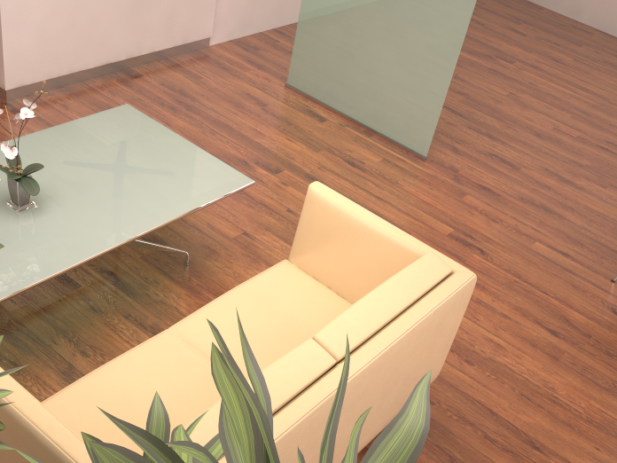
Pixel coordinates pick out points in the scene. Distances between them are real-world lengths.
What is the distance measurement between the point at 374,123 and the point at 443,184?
754 mm

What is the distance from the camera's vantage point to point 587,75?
25.3 ft

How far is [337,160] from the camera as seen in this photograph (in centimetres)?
542

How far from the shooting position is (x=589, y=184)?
5837 mm

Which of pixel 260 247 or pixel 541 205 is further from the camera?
pixel 541 205

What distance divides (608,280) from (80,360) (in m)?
3.19

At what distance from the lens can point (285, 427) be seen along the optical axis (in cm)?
234

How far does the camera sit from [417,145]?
5.66 meters

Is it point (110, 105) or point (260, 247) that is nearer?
point (260, 247)

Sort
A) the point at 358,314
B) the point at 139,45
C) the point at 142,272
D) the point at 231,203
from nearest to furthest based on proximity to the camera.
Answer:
the point at 358,314 < the point at 142,272 < the point at 231,203 < the point at 139,45

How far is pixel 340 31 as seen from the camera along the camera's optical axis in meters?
5.73

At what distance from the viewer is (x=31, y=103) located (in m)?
3.16

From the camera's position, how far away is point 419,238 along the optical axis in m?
4.81

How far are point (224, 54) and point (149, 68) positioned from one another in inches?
29.0

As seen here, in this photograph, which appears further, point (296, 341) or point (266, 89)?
point (266, 89)

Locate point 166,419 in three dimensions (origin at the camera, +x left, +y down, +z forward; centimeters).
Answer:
(27, 36, 147)

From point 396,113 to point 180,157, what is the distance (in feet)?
7.14

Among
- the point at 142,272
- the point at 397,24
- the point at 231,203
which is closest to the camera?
the point at 142,272

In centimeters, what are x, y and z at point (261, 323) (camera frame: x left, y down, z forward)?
(20, 39, 326)

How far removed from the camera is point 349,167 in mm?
5370

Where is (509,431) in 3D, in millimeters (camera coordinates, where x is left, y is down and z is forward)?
(-942, 937, 3607)

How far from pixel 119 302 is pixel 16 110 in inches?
78.0

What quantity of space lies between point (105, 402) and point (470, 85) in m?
5.07
